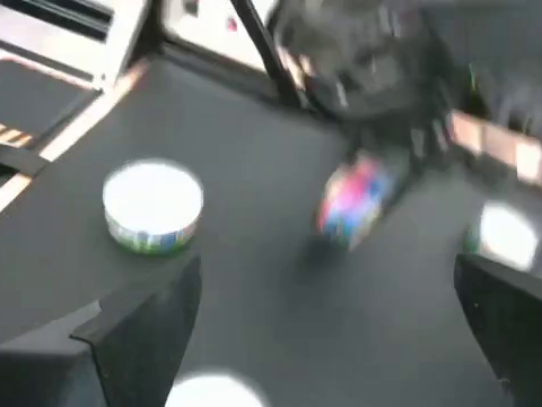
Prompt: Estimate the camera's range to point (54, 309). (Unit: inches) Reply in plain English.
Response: Along the camera's viewing axis, point (54, 309) is 10.9 in out.

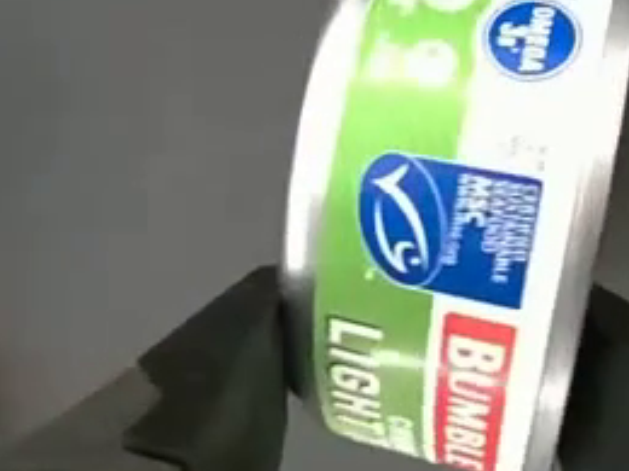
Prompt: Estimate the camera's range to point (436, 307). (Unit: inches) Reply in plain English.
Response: Along the camera's viewing axis, point (436, 307) is 3.3 in out.

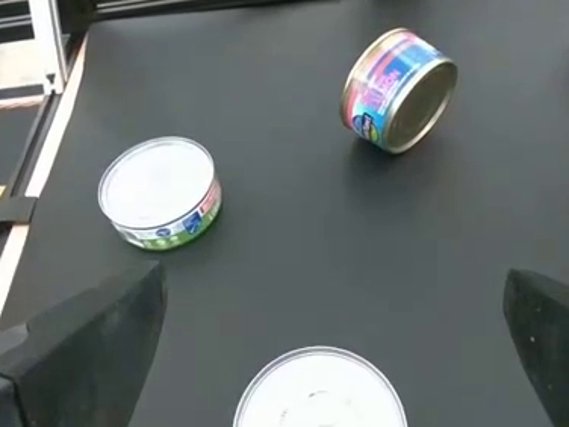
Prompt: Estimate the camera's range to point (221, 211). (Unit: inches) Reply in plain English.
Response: Along the camera's viewing axis, point (221, 211) is 14.6 in out.

